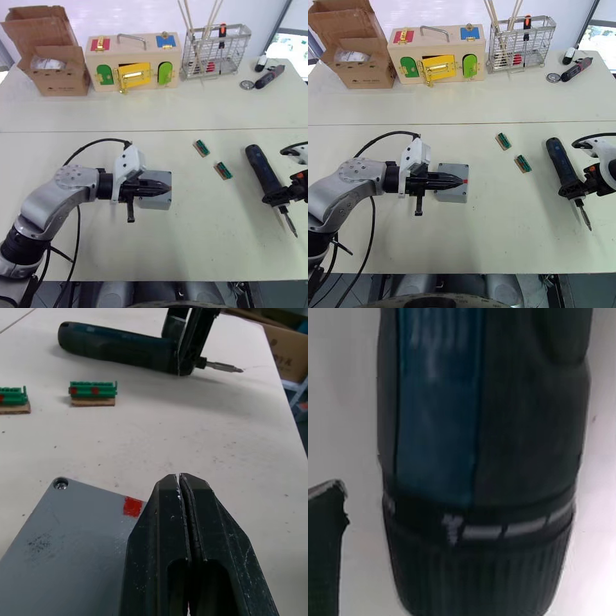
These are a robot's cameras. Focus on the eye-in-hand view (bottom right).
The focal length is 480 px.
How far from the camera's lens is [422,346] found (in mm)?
73

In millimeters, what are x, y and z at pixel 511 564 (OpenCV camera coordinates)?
(9, 18, 87)

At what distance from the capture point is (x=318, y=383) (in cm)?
11.3

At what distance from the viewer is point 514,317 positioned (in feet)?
0.227

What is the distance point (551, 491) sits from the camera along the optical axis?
0.084 meters

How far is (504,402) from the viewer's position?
0.075 metres

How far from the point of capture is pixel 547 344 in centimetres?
7.3

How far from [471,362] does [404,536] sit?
0.035 metres

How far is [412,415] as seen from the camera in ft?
0.257

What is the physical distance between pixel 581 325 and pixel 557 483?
2.7cm

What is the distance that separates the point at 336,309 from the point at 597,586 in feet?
0.300

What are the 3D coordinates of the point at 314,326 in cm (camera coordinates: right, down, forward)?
(-3.4, -3.1, 10.6)

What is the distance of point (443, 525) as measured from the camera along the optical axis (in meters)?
0.083

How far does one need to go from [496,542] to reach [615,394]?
4.4 centimetres

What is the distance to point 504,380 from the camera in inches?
2.88

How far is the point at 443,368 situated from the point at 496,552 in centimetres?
3.4

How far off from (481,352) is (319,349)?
5.3 centimetres

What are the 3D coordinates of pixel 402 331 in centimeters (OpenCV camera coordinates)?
(-0.9, -2.1, 7.4)
